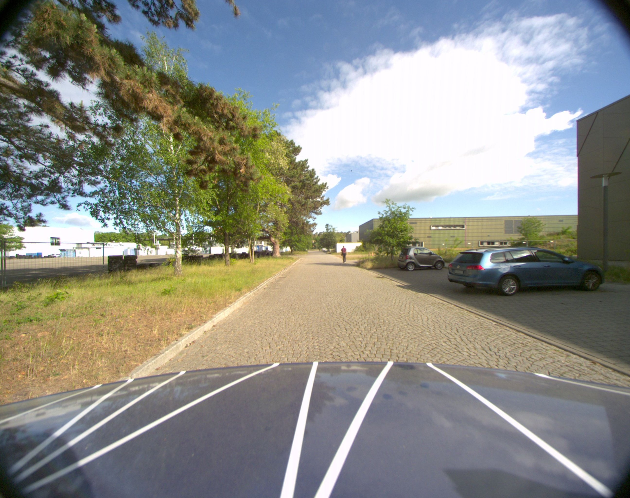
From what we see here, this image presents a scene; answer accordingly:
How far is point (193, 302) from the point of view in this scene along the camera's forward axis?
18.3ft

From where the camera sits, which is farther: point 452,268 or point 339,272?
point 339,272

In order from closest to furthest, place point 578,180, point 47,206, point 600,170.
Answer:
point 47,206, point 600,170, point 578,180

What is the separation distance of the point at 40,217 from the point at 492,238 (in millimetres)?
89793

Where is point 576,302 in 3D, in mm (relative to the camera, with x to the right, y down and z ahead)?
(7214, 1415, 6130)

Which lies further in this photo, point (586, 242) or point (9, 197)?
point (586, 242)

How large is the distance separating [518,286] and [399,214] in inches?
466

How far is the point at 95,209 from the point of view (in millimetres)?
8717

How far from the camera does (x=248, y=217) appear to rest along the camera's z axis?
16.1 m

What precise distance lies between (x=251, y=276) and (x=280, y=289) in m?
2.49

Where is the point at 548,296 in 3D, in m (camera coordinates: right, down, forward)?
(7.43, 1.44, 7.09)

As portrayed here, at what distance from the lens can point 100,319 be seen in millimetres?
4588

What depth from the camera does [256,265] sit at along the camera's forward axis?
18053 mm

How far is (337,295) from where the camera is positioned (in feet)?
25.5

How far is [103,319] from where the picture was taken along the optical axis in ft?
13.8

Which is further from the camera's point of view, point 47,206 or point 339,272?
point 339,272

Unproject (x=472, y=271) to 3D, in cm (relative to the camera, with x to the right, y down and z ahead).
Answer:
(502, 66, 710)

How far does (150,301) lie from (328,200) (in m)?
27.6

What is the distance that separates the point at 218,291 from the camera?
22.6ft

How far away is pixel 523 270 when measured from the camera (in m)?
6.75

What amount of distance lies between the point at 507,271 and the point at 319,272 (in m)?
10.2

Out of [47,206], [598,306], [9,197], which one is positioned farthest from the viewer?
[47,206]

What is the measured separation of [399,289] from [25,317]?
1048cm
